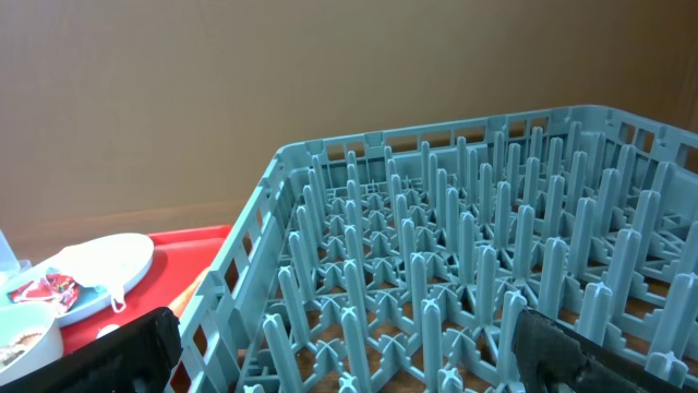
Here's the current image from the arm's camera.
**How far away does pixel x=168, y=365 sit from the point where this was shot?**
9.0 centimetres

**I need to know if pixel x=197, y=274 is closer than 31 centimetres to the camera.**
No

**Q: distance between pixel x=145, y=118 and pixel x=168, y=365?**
60.5 centimetres

